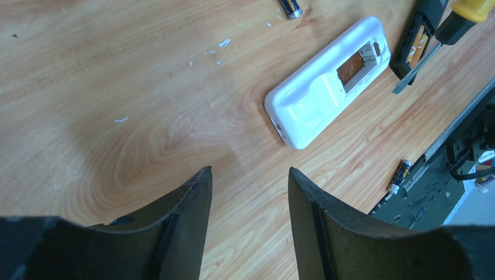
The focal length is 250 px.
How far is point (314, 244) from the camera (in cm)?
9.0
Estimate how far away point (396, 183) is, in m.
0.275
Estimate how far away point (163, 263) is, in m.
0.063
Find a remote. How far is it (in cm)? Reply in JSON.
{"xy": [318, 93], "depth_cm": 18.2}
